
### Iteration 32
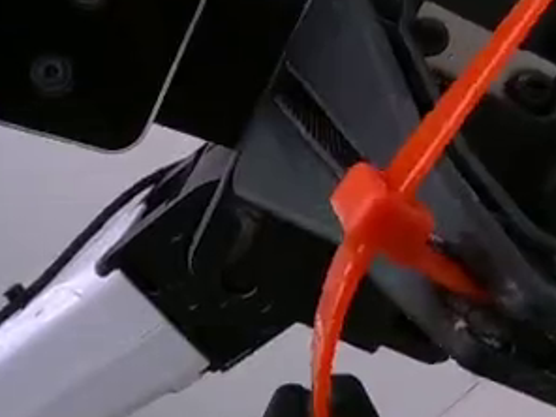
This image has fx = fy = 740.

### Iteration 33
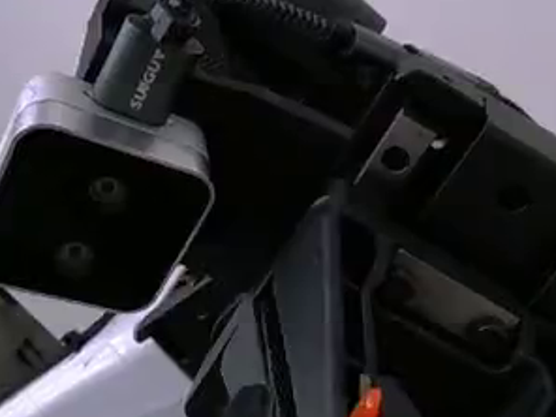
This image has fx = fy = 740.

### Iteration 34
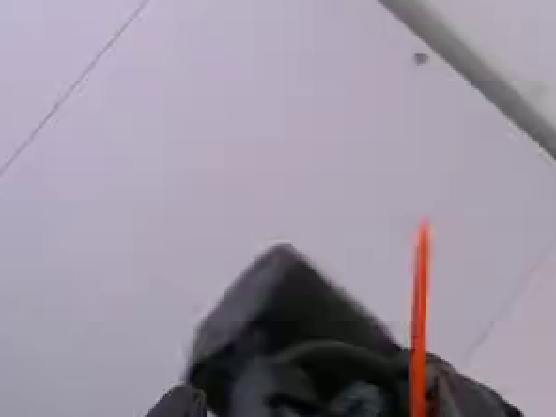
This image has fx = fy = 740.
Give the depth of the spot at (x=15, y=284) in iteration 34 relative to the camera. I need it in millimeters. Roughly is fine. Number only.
885
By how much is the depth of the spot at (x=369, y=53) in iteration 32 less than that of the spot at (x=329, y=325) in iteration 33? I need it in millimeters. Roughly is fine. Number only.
22
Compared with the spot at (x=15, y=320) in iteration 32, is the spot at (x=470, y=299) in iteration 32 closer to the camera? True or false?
True.
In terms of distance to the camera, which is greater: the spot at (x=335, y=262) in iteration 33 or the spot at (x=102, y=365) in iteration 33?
spot at (x=102, y=365) in iteration 33
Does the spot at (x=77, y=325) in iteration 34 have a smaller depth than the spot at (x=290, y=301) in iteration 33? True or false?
False.
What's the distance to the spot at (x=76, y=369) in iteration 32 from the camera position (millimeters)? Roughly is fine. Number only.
259
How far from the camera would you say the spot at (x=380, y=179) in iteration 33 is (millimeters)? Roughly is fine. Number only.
158
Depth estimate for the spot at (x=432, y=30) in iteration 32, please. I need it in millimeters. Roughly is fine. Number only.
124
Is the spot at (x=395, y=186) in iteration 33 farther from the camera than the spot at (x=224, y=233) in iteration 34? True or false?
False.
